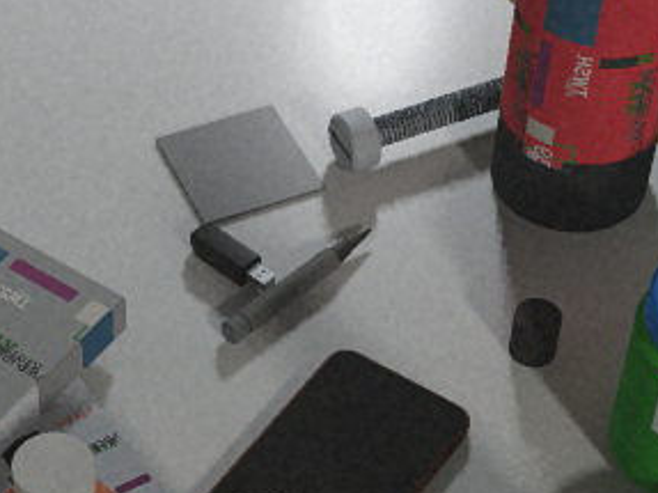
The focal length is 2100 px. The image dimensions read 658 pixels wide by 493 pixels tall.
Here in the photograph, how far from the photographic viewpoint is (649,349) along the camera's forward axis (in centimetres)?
87.0

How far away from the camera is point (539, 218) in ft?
3.367

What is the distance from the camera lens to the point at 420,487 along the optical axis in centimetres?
91.1

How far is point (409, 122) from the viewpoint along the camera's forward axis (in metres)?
1.046

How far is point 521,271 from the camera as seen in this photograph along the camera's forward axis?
3.310ft

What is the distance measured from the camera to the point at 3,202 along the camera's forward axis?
1024mm

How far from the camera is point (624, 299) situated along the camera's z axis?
39.36 inches
